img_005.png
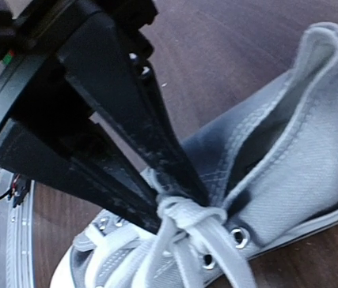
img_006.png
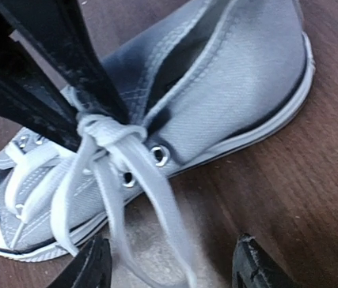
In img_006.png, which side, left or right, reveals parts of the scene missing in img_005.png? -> right
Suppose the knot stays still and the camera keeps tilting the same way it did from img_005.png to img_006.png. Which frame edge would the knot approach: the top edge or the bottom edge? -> the top edge
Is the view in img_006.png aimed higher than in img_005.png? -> no
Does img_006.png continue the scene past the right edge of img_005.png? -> yes
